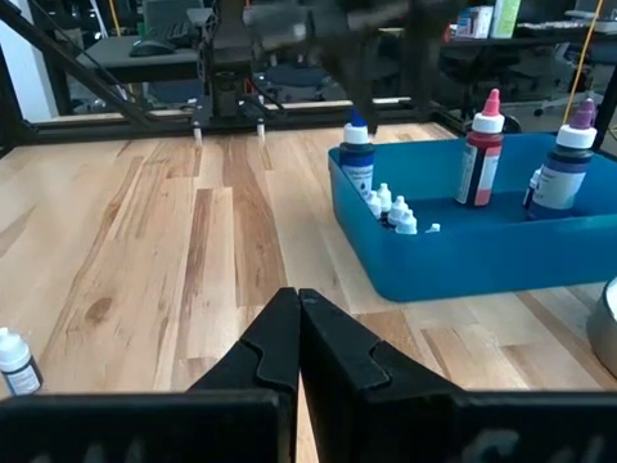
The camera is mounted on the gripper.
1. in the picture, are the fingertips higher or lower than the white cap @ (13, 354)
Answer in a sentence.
The fingertips are higher in the picture.
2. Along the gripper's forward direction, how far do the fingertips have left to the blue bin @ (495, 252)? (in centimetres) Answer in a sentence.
The fingertips would draw even with the blue bin @ (495, 252) after a forward move of 18.4 cm.
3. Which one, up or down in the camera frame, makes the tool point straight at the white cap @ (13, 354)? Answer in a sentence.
In my own camera frame, to point at the white cap @ (13, 354) I have to go down.
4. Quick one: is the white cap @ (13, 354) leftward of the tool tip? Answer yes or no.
Yes.
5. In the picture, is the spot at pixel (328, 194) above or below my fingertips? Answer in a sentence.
The spot at pixel (328, 194) appears above the fingertips in the picture.
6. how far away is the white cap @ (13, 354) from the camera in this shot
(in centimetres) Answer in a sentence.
The distance between the camera and the white cap @ (13, 354) comes out to 24.9 cm.
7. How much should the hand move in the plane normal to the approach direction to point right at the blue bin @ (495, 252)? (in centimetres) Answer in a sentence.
The in-plane displacement from the gripper axis to the blue bin @ (495, 252) amounts to 16.1 cm right and 6.4 cm down.
